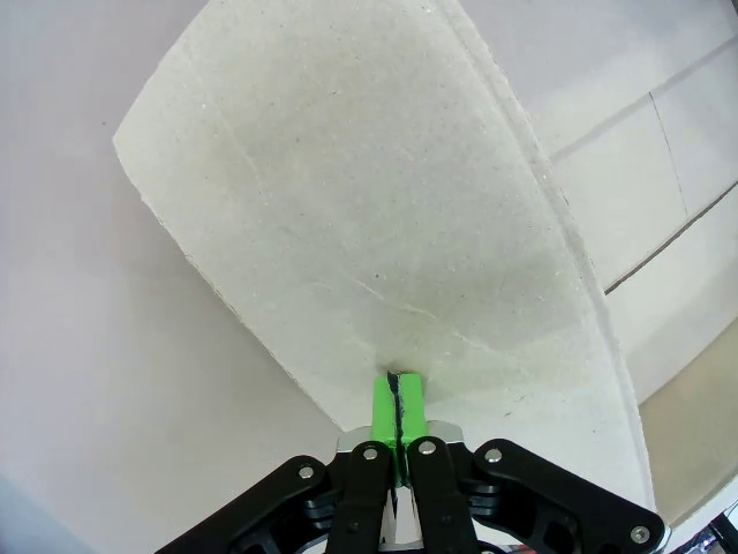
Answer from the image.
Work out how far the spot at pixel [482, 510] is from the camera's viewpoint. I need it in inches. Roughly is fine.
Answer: 4 in
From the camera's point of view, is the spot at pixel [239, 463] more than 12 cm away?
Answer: yes
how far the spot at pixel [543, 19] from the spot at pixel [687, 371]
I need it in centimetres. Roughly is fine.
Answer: 28 cm
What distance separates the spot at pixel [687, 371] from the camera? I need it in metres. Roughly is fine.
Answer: 0.26 m
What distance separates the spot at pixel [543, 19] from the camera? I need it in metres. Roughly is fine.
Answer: 0.16 m
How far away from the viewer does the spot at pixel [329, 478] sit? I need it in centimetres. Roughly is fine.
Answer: 10 cm
